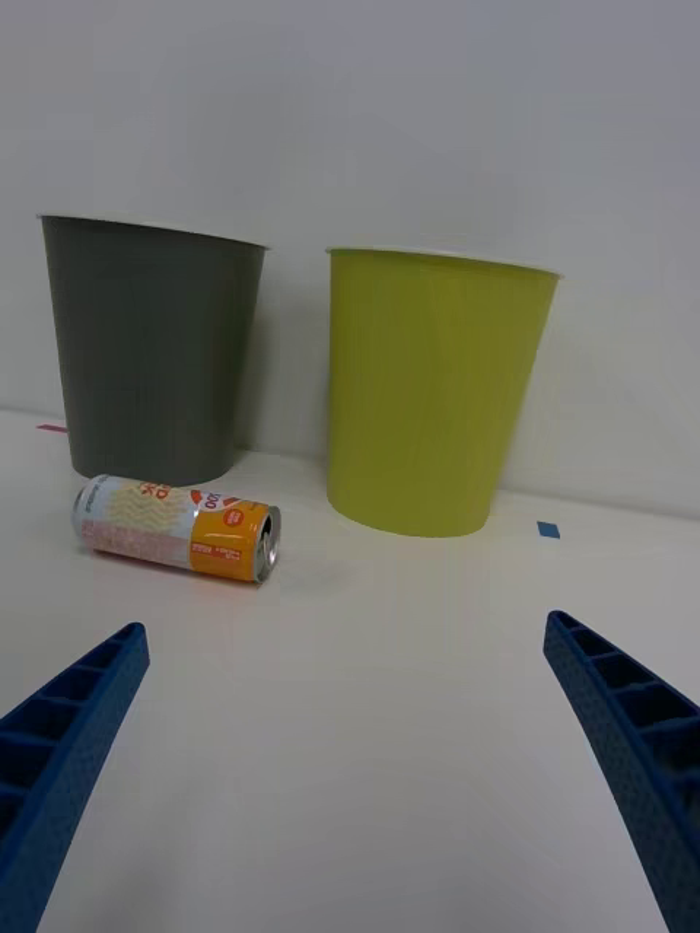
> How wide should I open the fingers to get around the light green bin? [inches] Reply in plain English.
The true width of the light green bin is 6.5 in.
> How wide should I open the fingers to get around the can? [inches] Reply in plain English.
The true width of the can is 2.0 in.
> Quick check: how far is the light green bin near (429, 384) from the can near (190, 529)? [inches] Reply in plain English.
The Euclidean distance from the light green bin near (429, 384) to the can near (190, 529) measures 8.4 in.
